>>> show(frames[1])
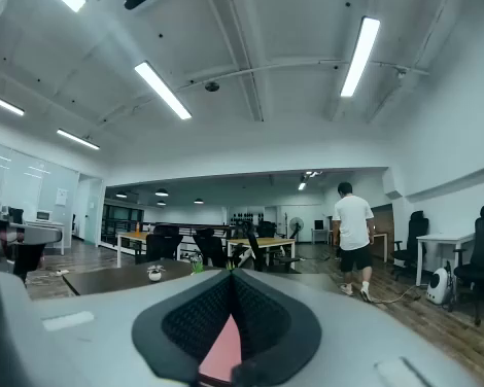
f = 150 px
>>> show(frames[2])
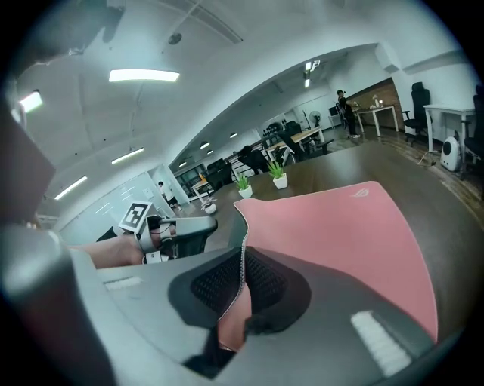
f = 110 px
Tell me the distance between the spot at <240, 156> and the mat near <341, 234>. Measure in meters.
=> 1.85 meters
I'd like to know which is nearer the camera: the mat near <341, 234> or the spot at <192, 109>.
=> the mat near <341, 234>
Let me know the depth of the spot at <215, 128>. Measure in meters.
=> 4.81 meters
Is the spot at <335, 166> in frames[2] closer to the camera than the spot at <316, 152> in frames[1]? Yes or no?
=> yes
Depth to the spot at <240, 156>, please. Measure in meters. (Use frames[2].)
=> 1.88 meters
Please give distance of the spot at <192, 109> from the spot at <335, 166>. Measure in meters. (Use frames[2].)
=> 3.70 meters
